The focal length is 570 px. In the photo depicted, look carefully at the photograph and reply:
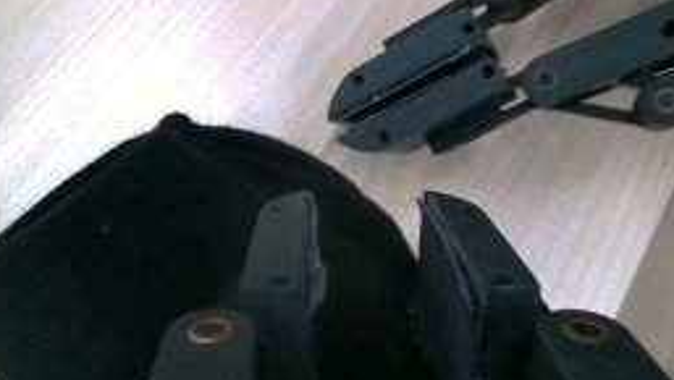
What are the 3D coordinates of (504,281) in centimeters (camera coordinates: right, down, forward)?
(2.3, 1.2, 7.8)

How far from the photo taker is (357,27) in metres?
0.16

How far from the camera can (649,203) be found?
0.582 ft

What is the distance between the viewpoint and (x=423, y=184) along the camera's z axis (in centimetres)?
15.9

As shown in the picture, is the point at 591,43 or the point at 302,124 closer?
the point at 591,43

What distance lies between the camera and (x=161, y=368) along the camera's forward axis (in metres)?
0.06

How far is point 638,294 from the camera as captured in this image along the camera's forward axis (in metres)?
0.24

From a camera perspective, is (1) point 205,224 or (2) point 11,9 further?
(2) point 11,9

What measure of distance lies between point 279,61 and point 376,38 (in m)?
0.03

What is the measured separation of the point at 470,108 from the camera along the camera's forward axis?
0.13 meters

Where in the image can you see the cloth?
(95, 271)

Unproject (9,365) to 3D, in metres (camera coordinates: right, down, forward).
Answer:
(-0.056, 0.030, 0.094)

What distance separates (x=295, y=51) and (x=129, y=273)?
8.1cm

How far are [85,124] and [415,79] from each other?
0.262 feet

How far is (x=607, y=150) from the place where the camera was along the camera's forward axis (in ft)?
0.58

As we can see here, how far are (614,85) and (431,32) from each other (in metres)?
0.04

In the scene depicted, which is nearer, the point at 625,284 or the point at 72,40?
the point at 72,40

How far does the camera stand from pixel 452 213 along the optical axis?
97 mm
